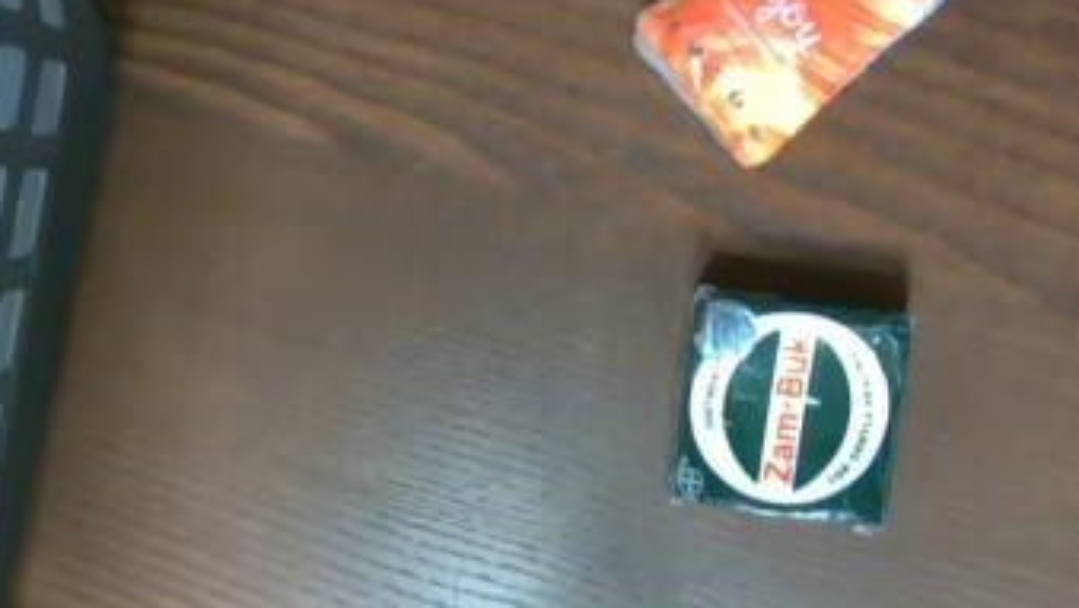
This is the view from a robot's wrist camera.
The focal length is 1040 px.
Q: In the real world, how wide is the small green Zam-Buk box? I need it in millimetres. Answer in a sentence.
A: Width-wise, the small green Zam-Buk box comes in at 60 millimetres.
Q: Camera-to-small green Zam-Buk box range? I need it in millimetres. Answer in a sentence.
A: The picture puts the small green Zam-Buk box at a depth of 294 millimetres.
